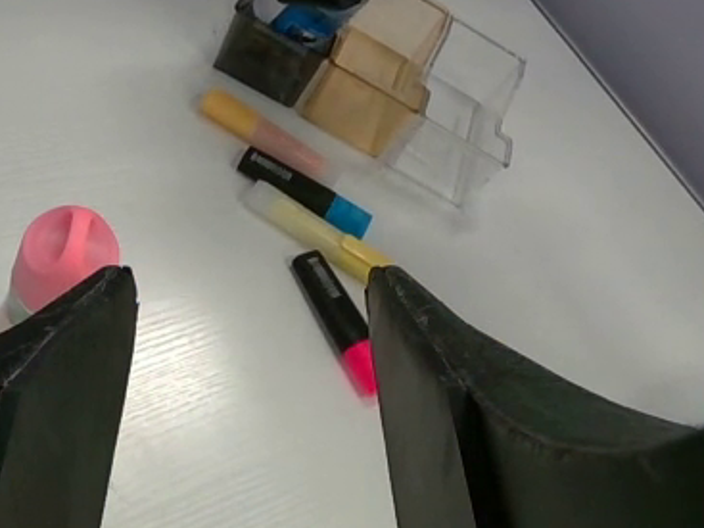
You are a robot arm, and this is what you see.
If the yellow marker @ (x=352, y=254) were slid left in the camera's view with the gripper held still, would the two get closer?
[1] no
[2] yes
2

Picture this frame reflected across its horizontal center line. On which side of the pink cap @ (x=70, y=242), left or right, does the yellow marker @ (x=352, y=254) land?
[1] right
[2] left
1

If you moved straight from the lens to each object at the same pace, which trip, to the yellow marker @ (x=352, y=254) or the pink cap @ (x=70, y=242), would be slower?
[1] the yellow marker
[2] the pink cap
1

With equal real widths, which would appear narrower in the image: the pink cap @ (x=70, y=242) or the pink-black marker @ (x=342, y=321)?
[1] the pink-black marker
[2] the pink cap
1

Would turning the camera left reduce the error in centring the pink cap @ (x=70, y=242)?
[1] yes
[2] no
1

